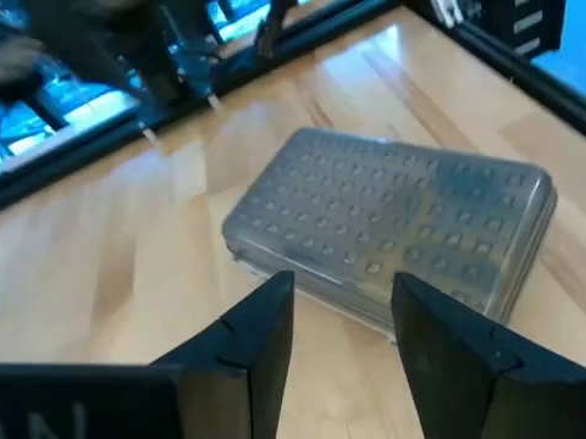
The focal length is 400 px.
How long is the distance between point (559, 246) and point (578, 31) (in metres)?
1.823

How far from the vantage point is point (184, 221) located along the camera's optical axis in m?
0.441

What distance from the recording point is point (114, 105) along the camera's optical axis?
2.205ft

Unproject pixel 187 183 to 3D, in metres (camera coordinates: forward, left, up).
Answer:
(0.486, 0.128, 0.044)

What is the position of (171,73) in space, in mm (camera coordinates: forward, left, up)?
(558, 168, 203)

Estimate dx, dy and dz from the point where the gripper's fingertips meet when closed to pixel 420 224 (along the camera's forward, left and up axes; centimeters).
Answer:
(11.5, -5.9, 1.7)

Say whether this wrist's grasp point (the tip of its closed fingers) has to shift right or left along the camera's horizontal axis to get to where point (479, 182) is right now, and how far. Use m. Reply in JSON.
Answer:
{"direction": "right", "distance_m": 0.093}

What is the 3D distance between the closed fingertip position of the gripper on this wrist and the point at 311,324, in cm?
19.9

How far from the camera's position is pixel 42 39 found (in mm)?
195

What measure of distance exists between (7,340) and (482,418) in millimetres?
510

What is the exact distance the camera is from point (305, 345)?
29.0 centimetres

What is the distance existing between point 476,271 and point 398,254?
0.042 meters

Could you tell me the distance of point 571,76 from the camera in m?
1.430

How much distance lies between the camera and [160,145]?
0.572 m

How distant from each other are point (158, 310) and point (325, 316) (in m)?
0.167

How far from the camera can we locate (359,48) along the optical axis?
531 mm

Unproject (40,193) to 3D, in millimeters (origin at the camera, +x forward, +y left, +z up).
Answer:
(623, 389, 41)

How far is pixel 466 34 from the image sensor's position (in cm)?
45.3

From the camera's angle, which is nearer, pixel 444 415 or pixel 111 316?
pixel 444 415

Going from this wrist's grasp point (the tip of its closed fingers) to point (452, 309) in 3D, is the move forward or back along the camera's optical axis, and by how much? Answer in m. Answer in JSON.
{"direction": "back", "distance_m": 0.032}

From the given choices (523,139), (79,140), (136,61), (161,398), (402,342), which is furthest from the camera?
(79,140)

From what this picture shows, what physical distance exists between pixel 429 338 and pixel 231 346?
39 millimetres

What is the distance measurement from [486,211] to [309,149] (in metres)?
0.137

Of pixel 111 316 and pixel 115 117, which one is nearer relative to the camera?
pixel 111 316

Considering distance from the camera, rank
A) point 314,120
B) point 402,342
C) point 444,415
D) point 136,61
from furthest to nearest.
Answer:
1. point 136,61
2. point 314,120
3. point 402,342
4. point 444,415

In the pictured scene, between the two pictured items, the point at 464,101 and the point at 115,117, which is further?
the point at 115,117

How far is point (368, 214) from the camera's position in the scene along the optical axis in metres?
0.243
